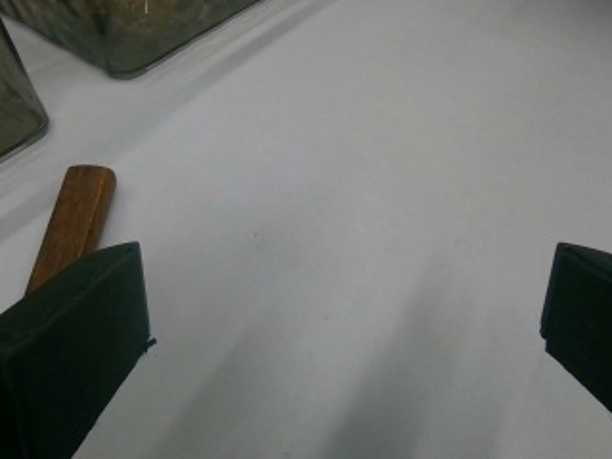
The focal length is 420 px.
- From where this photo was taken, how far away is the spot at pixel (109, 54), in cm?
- 18.2 centimetres.
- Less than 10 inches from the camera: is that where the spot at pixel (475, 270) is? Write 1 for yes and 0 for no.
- 1
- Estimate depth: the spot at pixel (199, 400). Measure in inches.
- 4.6 inches.
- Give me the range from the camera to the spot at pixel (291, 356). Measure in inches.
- 5.0 inches.
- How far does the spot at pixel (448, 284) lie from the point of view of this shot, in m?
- 0.148 metres.
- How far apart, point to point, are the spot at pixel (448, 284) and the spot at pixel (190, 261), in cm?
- 9.1 centimetres.
